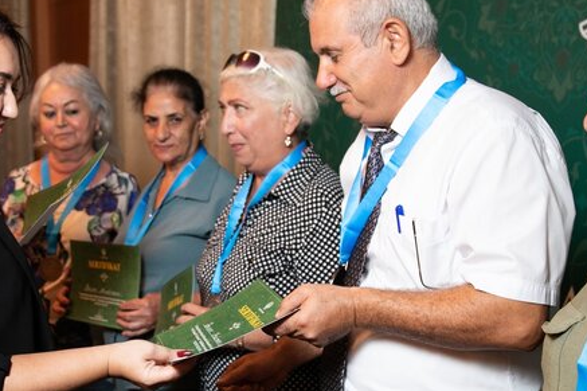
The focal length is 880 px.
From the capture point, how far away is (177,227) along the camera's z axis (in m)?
2.74

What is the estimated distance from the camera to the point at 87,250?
2752mm

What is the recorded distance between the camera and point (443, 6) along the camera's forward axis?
8.80ft

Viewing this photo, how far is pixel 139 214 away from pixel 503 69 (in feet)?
4.13

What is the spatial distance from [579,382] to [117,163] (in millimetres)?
2481

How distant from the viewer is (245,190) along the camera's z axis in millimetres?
2442

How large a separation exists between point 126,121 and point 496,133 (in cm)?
367

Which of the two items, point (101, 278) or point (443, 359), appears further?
point (101, 278)

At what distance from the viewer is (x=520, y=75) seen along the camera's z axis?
7.75ft

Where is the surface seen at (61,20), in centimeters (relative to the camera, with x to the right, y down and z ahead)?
(-188, -142, 701)

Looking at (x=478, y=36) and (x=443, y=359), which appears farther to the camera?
(x=478, y=36)

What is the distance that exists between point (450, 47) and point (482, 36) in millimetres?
146

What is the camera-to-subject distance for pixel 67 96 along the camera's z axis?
3.26 metres

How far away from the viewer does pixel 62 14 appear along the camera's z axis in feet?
22.9

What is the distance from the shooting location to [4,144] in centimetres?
760

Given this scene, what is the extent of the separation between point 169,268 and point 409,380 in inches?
46.9

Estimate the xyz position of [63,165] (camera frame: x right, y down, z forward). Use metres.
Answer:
(-0.87, -0.11, 3.28)

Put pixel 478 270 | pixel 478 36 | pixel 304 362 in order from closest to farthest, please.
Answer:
pixel 478 270, pixel 304 362, pixel 478 36

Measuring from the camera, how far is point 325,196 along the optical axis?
2.23m

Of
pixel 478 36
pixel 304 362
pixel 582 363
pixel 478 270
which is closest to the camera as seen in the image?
pixel 582 363

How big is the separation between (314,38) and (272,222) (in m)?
0.54

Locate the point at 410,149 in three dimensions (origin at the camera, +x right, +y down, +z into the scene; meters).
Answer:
(0.23, -0.09, 1.76)
